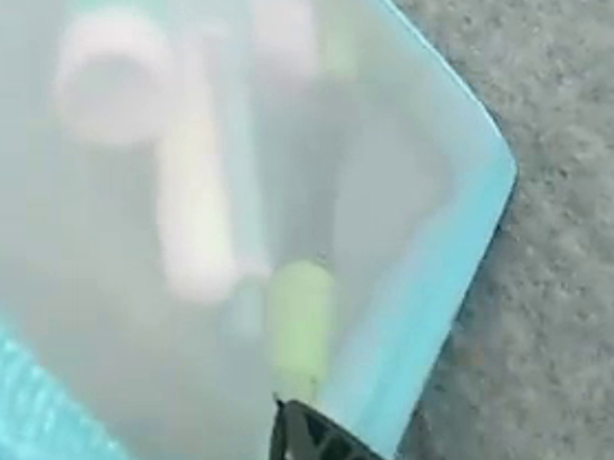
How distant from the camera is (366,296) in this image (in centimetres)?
21.6

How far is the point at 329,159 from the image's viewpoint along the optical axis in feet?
0.750

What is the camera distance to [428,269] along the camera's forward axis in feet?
0.738

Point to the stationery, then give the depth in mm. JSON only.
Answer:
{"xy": [166, 141], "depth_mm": 215}

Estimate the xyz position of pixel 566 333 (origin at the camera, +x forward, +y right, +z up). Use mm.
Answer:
(244, 64, -26)

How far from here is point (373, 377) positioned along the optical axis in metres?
0.208

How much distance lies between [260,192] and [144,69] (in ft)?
0.122

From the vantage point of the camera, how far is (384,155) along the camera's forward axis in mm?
235

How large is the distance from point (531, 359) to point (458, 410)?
0.081ft

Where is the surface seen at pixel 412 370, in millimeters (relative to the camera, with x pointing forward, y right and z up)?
(212, 23, -30)

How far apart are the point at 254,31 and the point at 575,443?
0.123 m

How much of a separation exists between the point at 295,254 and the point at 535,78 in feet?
0.334

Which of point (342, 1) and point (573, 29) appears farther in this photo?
point (573, 29)

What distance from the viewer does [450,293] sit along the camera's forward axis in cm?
22.4

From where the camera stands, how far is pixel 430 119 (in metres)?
0.243

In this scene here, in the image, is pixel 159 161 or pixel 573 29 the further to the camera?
pixel 573 29

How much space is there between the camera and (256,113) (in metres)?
0.228

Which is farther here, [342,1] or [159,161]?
[342,1]
